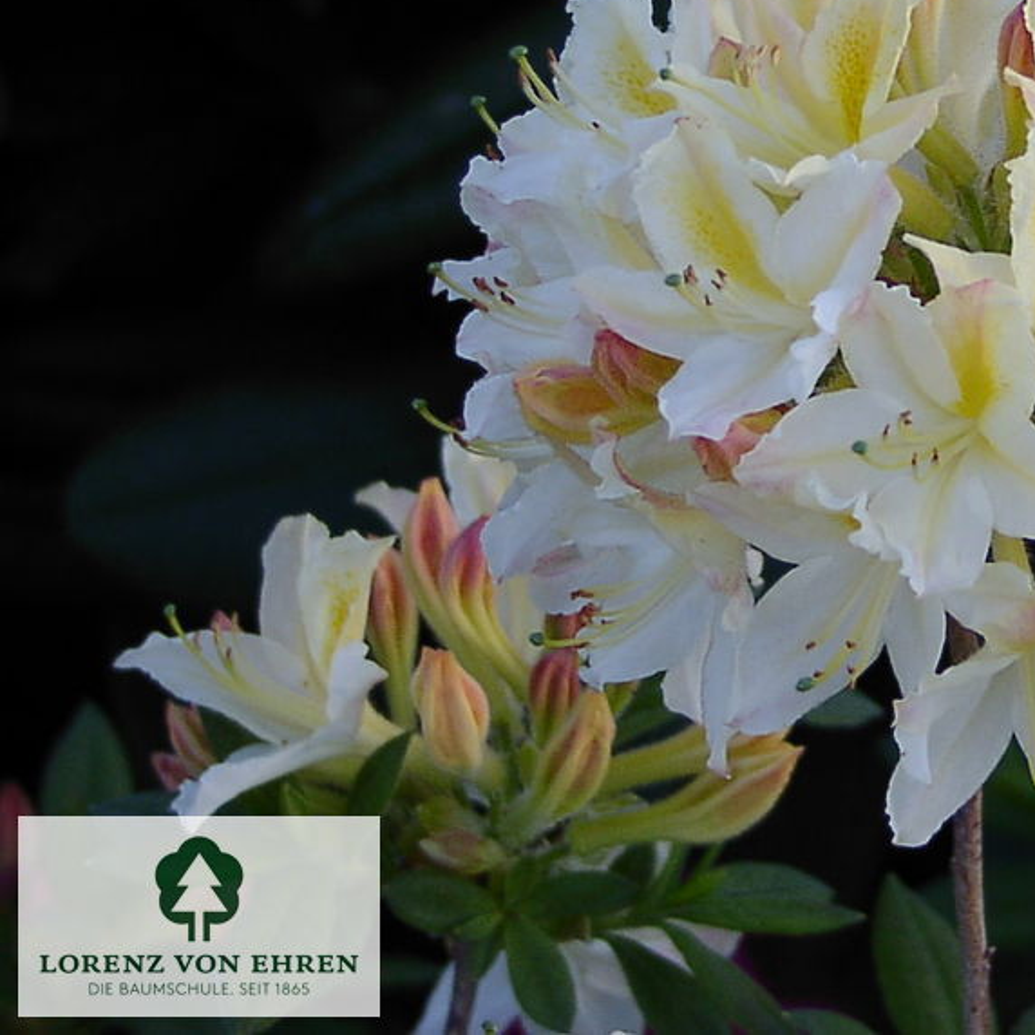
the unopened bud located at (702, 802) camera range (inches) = 21.1
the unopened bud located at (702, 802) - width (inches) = 0.4
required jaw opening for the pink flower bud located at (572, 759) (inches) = 0.4
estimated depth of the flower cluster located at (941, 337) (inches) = 18.2
